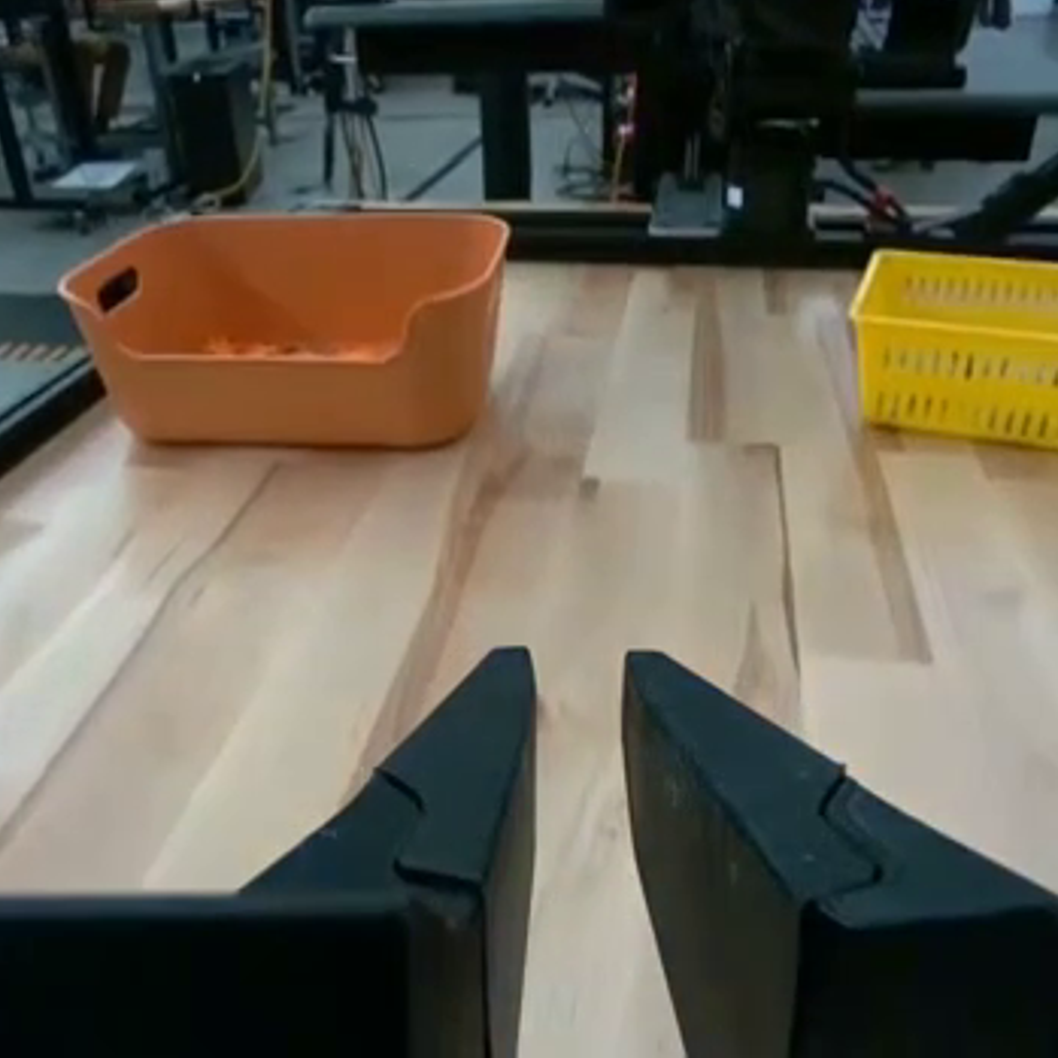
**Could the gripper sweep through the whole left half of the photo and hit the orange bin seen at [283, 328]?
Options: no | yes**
yes

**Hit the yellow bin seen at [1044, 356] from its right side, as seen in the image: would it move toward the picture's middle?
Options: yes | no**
yes

